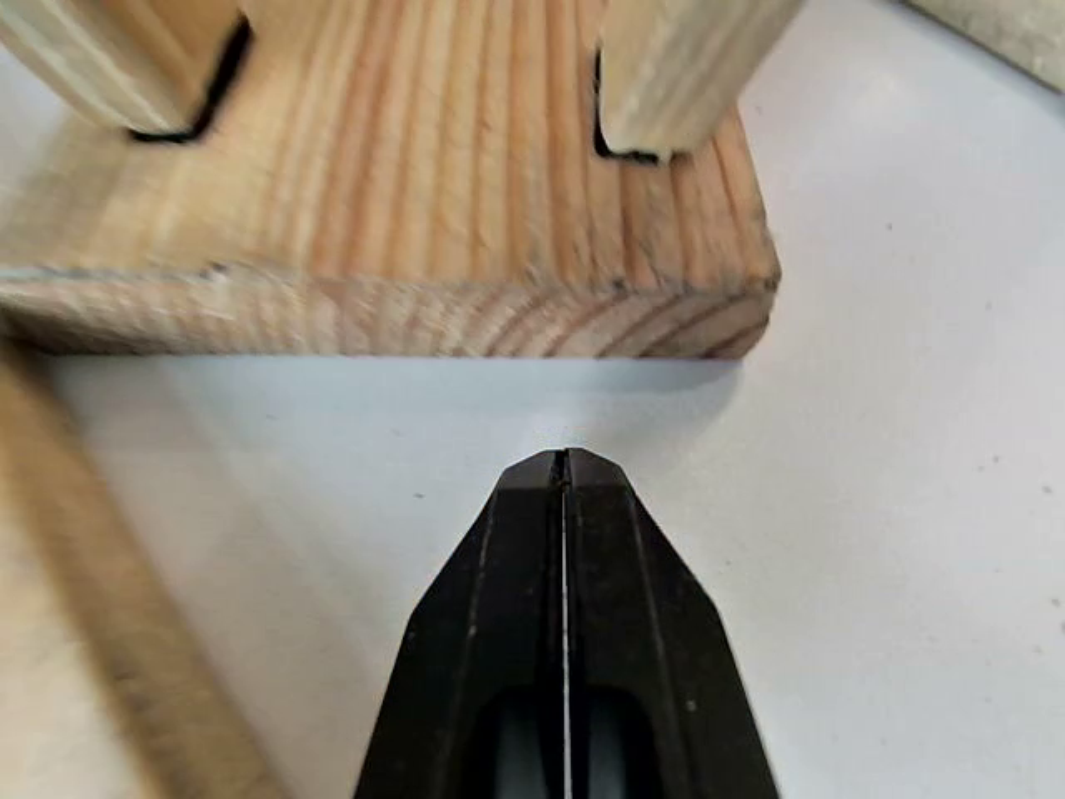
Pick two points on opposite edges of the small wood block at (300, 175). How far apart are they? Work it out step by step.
True size ≈ 15.6 cm
Edge pixels: (36, 174), (755, 179)
Apparent size = √((755 - 36)² + (179 - 174)²) = 719 px
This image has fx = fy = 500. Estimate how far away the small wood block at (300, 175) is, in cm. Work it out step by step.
Distance from the camera = focal length × true size / apparent size = 500 × 15.6 / 719 = 10.8 cm
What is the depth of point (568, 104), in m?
0.116
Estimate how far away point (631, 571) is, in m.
0.062
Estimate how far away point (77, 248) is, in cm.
10.0
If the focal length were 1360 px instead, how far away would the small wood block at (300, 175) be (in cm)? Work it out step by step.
Distance from the camera = focal length × true size / apparent size = 1360 × 15.6 / 719 = 29.5 cm
